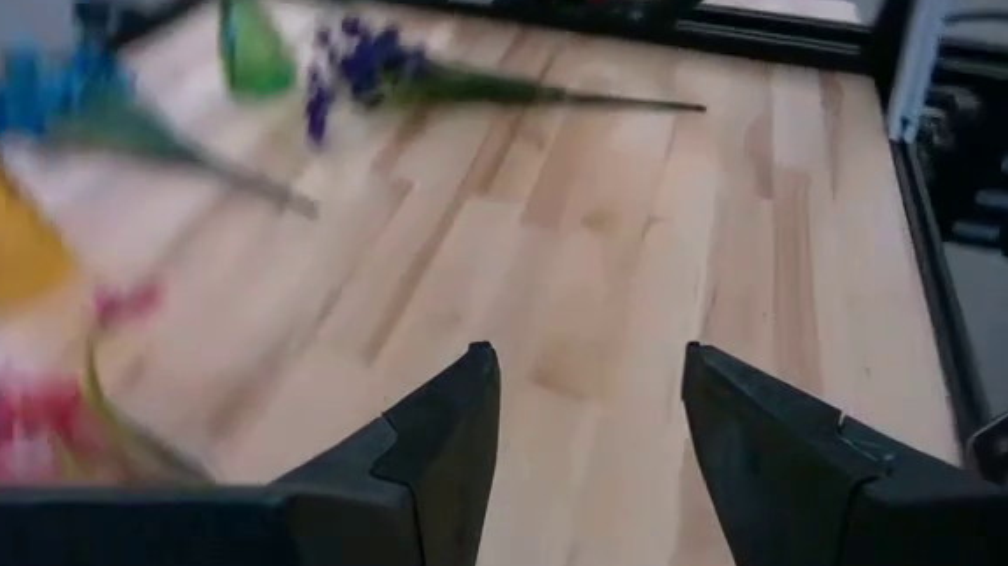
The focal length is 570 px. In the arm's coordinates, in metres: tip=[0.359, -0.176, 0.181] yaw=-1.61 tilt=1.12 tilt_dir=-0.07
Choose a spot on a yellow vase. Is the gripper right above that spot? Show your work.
Yellow vase: pixel (25, 260)
Spot straight below the gripper: below the picture
Gap right in the picture ~ -0.313 m
Gap up in the picture ~ 0.175 m
Picture right, in the arm's axes = (cos(yaw), sin(yaw)) = (cos(-1.61), sin(-1.61)) = (-0.039, -0.999)
Picture up, in the arm's axes = (-sin(yaw), cos(yaw)) = (0.999, -0.039)
Move = gap right * picture right + gap up * picture up = -0.313 * (-0.039, -0.999) + 0.175 * (0.999, -0.039) = (0.187, 0.306) m
Target = tip + move = (0.359, -0.176) + (0.187, 0.306) = (0.546, 0.130) m
Distance to move = sqrt(0.187**2 + 0.306**2) = 0.359 m
Lined up (within 0.02 m)? 0.359 >= 0.02, so no
